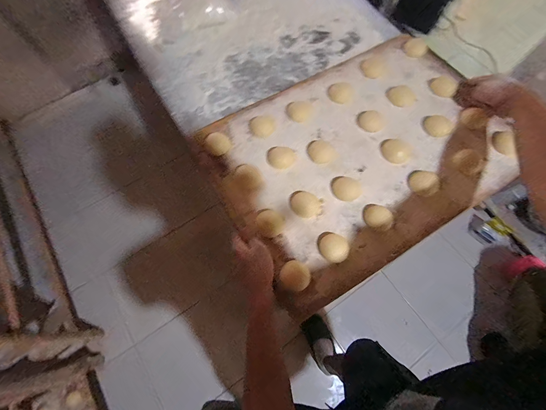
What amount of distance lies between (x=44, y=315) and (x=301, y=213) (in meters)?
1.253

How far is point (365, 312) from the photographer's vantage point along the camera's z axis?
1.284 m

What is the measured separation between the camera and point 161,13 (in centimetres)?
65.6

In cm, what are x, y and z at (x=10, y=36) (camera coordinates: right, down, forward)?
(-143.5, -92.2, 145.9)

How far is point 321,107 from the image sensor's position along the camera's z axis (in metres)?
0.588

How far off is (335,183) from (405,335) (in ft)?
3.617

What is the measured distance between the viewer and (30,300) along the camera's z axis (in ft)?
3.570

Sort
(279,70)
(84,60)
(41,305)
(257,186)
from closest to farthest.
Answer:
(257,186)
(279,70)
(41,305)
(84,60)

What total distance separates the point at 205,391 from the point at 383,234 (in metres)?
1.275

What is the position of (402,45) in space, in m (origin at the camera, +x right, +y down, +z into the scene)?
(0.316, -0.390, 0.653)

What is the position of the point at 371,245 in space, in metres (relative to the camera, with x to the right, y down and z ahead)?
(0.175, 0.072, 0.472)

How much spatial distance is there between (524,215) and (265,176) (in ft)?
4.895

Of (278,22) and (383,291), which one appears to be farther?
(383,291)

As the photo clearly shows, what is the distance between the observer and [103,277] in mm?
1352

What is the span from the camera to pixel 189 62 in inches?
27.24

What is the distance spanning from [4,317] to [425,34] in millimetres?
3044

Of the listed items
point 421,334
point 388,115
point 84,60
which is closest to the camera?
point 388,115

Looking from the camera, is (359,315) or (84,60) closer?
(359,315)

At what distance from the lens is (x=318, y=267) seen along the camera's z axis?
453 millimetres

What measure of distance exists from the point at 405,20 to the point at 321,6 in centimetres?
191.4

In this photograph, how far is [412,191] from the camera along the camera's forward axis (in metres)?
0.509

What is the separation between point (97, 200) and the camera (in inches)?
60.53
